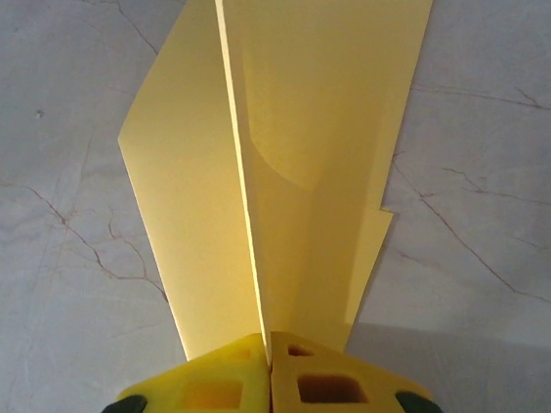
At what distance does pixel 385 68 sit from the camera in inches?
4.70

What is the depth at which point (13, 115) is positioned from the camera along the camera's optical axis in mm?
156

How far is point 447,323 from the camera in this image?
3.56 inches

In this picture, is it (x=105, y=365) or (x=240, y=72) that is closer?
(x=105, y=365)

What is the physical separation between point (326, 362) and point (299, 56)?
3.81 inches

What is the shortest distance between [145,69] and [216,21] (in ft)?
0.109

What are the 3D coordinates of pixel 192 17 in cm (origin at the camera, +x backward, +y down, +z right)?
(-15.1, -7.5, -3.3)

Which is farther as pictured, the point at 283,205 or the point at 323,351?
the point at 283,205

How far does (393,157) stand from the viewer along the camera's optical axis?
10.9 cm

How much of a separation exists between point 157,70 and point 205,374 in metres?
0.116

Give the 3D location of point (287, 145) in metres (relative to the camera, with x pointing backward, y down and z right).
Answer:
(-0.117, -0.018, 0.004)

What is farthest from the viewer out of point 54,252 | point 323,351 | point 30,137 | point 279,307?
point 30,137

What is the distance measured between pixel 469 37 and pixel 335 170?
0.193 feet

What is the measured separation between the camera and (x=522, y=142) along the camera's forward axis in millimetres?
102

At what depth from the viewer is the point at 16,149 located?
0.149 meters

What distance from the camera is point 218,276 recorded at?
10.8 cm

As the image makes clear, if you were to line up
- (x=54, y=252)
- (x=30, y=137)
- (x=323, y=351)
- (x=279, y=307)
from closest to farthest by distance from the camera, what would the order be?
(x=323, y=351), (x=279, y=307), (x=54, y=252), (x=30, y=137)

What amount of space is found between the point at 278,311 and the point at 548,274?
2.52 inches

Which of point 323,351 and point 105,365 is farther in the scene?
point 105,365

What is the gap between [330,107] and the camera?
0.118m

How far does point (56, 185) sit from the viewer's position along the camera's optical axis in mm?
136

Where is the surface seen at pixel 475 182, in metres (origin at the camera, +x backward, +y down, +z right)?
(-0.101, -0.006, 0.052)

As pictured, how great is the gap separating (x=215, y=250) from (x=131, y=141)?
0.055 meters
